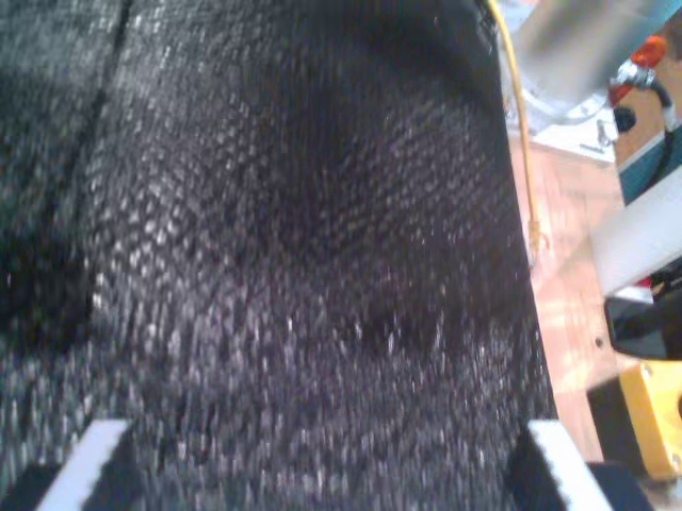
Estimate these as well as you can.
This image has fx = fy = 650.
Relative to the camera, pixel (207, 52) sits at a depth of 39.4 centimeters.
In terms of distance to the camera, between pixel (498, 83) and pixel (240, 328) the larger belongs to pixel (498, 83).
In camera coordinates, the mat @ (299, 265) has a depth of 34.9 centimeters.
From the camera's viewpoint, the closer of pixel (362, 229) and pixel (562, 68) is pixel (362, 229).
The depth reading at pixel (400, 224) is 38.9 centimeters.
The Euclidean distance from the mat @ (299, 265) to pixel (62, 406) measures 13.4 centimeters.
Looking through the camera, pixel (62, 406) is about 27.4 centimeters away.
